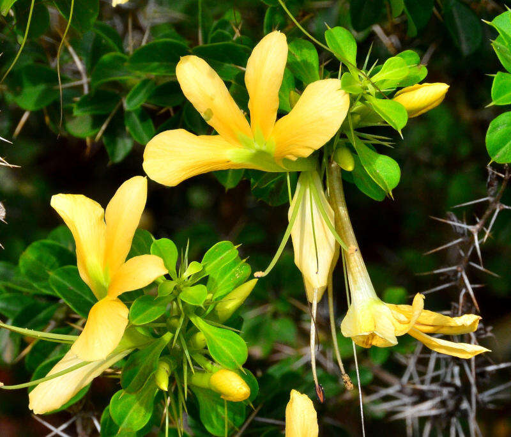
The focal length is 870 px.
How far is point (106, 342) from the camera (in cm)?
19.3
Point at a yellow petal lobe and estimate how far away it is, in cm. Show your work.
Pixel: (265, 82)
Edges: (256, 138), (271, 32)
Size in pixels = √((271 − 256)² + (138 − 32)²) = 107 px
Actual size ≈ 2.5 cm
Distance = focal length × actual size ÷ size in pixels = 870 × 2.5 ÷ 107 = 20.3 cm
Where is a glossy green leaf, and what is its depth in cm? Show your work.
Pixel: (73, 289)
Edges: (56, 269), (89, 310)
Size in pixels = √((89 − 56)² + (310 − 269)²) = 53 px
Actual size ≈ 1.5 cm
Distance = focal length × actual size ÷ size in pixels = 870 × 1.5 ÷ 53 = 24.6 cm
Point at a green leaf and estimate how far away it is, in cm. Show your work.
Pixel: (158, 57)
Edges: (127, 64), (187, 49)
Size in pixels = √((187 − 127)² + (64 − 49)²) = 62 px
Actual size ≈ 1.8 cm
Distance = focal length × actual size ÷ size in pixels = 870 × 1.8 ÷ 62 = 25.3 cm
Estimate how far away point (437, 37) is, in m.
0.30
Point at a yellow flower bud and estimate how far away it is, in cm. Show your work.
Pixel: (421, 97)
Edges: (395, 101), (448, 88)
Size in pixels = √((448 − 395)² + (101 − 88)²) = 55 px
Actual size ≈ 1.3 cm
Distance = focal length × actual size ÷ size in pixels = 870 × 1.3 ÷ 55 = 20.6 cm
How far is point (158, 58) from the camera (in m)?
0.25
